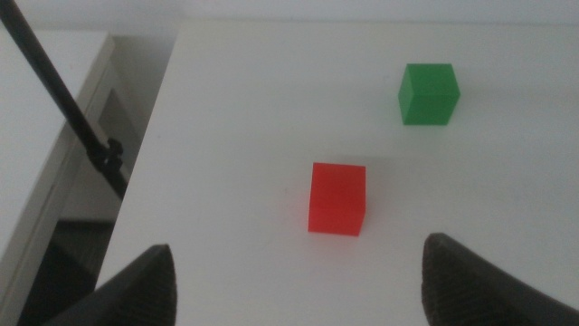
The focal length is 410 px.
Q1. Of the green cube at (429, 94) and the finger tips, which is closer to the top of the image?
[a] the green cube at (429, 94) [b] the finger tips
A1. a

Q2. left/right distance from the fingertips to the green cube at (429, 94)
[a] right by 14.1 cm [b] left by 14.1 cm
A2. a

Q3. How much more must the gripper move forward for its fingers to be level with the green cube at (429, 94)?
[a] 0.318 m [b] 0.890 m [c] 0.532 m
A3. a

